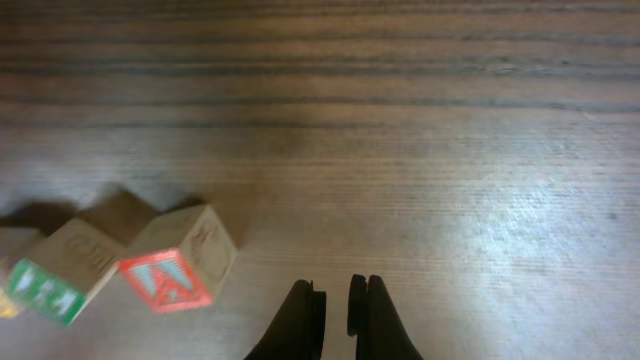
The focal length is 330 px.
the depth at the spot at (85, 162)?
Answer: About 13.9 centimeters.
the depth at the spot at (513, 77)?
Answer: About 10.3 centimeters.
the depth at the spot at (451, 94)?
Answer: About 10.8 centimeters.
